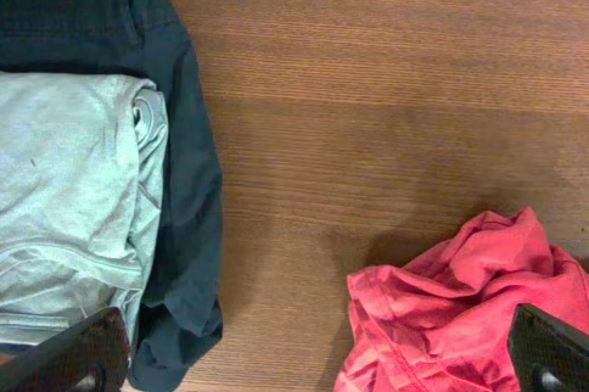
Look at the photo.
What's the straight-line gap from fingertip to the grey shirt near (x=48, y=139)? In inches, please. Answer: around 11.5 inches
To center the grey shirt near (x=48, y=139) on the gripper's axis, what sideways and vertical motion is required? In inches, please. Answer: 8.1 inches left and 1.0 inches down
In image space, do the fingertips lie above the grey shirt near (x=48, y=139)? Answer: no
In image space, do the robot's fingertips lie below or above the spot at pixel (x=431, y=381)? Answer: above
